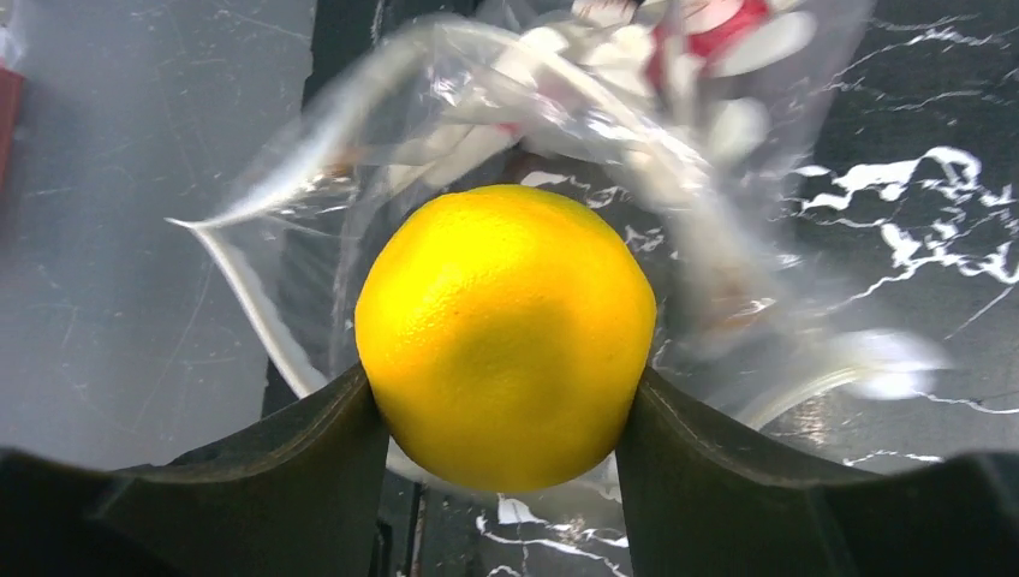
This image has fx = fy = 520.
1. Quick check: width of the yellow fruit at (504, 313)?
6.3 cm
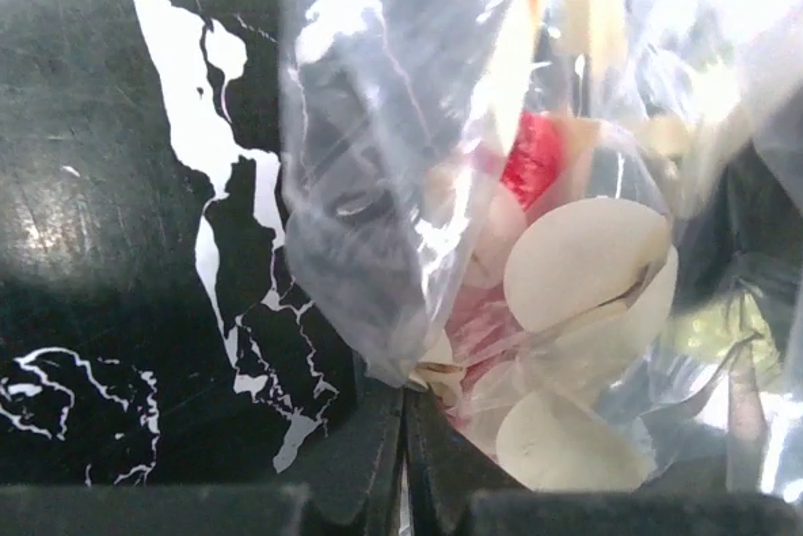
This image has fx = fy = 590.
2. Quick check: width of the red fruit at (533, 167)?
1.1 cm
